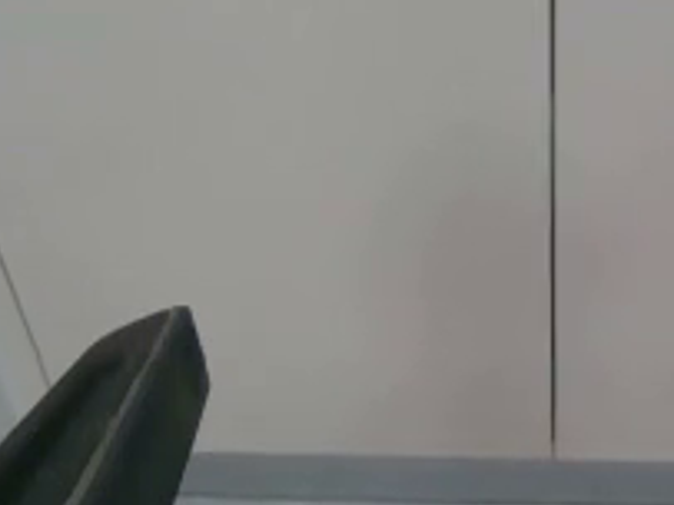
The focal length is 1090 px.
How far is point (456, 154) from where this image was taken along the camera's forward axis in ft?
2.429

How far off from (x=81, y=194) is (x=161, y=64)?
0.422ft

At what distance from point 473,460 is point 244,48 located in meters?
0.398

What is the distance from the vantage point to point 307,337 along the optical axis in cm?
86.0

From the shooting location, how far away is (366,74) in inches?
28.40

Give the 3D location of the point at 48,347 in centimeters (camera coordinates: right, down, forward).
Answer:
(-22.8, 7.9, 91.1)

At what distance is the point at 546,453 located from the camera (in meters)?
0.887

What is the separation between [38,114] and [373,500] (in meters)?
0.468

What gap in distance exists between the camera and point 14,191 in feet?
2.721

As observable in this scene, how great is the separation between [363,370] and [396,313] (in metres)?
0.067

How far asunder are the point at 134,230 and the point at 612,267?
351 millimetres

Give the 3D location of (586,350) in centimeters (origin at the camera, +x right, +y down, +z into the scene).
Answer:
(19.4, 7.6, 81.7)

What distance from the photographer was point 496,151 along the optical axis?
0.735 m

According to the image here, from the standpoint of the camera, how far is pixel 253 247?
32.21 inches

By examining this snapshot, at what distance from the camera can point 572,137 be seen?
2.349ft

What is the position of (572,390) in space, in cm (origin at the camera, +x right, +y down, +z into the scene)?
(19.0, 11.1, 84.4)

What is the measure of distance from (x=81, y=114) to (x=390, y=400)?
0.317m

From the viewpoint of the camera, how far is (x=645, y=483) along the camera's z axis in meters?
0.955
